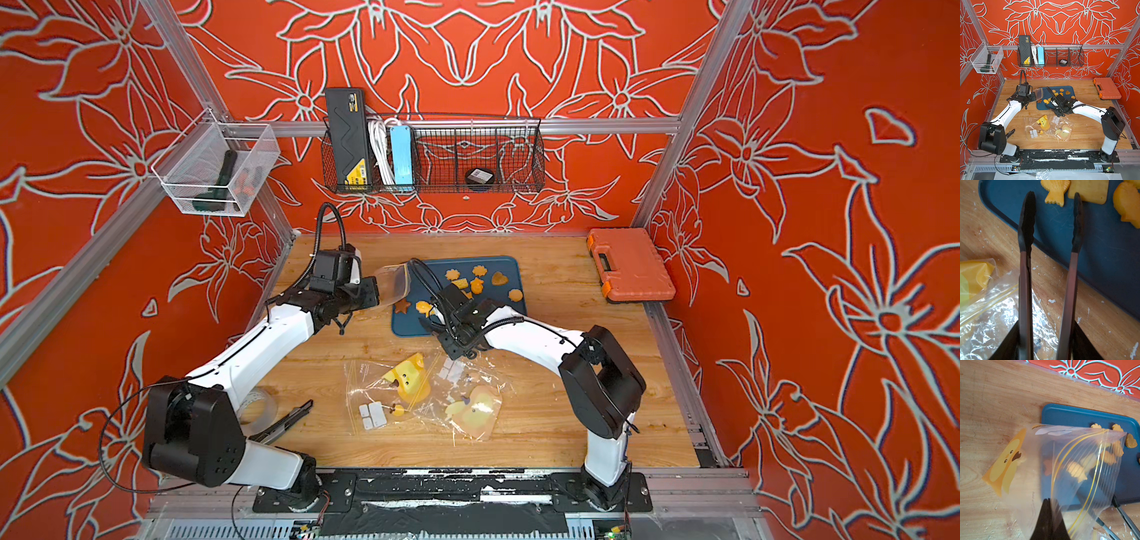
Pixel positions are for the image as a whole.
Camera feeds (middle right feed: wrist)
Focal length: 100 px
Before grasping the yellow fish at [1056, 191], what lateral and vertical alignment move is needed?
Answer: right: 0.013 m / up: 0.114 m
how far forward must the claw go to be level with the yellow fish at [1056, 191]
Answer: 0.114 m
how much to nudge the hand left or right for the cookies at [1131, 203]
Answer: right: 0.118 m
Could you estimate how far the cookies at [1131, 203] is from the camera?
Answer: 0.141 m
